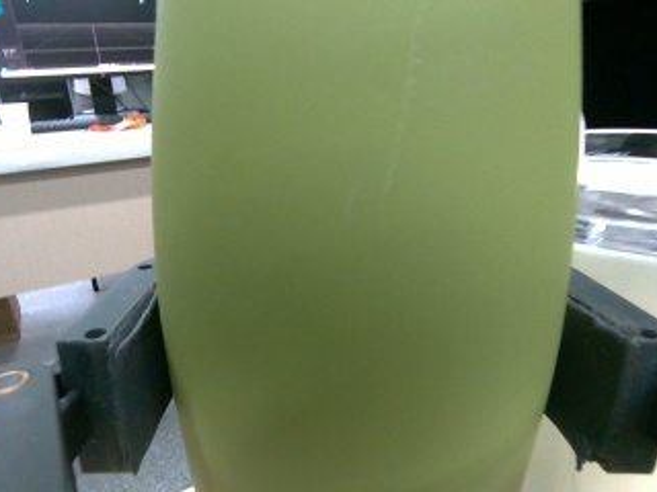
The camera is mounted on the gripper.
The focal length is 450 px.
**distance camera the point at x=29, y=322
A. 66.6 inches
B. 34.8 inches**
A

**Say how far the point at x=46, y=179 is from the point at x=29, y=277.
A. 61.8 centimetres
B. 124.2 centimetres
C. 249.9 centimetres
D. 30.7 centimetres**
D

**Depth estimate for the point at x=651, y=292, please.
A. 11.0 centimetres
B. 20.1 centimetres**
A

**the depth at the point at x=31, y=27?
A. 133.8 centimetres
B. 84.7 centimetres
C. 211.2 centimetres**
A

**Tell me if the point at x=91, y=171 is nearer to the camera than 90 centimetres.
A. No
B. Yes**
A

